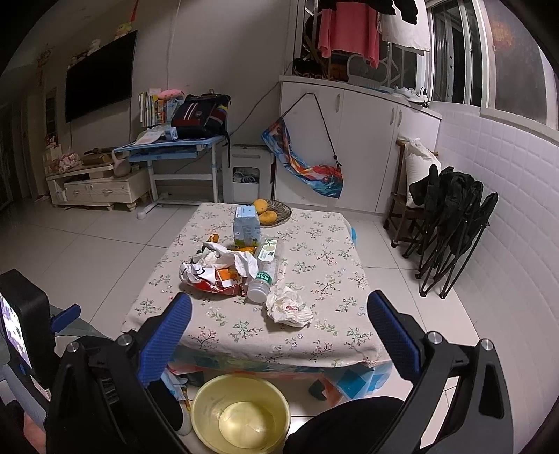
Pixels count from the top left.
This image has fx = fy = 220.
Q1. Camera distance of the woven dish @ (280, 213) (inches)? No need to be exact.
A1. About 26 inches

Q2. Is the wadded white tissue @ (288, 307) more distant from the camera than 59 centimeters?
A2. No

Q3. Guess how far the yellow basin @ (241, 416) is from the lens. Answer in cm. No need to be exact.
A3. About 46 centimeters

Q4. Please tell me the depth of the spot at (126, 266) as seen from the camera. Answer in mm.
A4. About 997 millimeters

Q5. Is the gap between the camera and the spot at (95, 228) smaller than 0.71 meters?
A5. No

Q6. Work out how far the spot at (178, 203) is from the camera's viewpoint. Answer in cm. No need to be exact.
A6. About 164 centimeters

